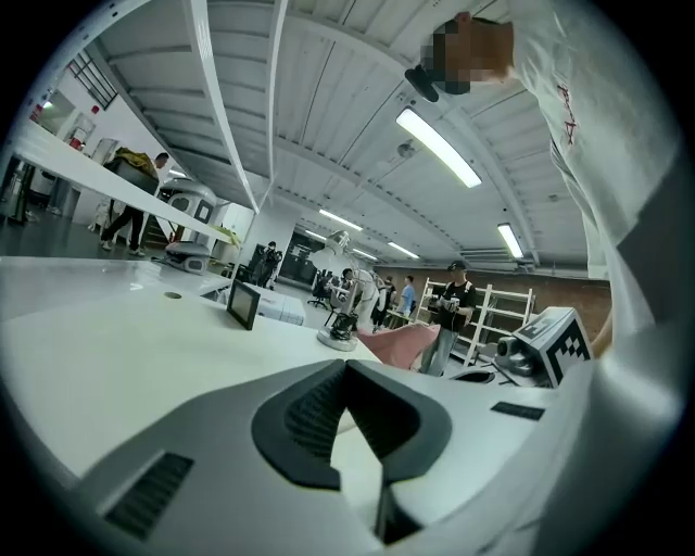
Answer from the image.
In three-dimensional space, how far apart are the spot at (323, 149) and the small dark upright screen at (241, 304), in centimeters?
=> Around 279.9 cm, point to point.
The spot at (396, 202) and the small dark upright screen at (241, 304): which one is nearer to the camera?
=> The small dark upright screen at (241, 304) is closer to the camera.
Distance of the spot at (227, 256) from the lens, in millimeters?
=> It's about 4168 mm away.
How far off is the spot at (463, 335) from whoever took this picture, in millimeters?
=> About 3574 mm.
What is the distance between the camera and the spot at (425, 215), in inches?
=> Maybe 127.0 in.
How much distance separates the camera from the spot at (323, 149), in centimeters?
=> About 226.2 cm.
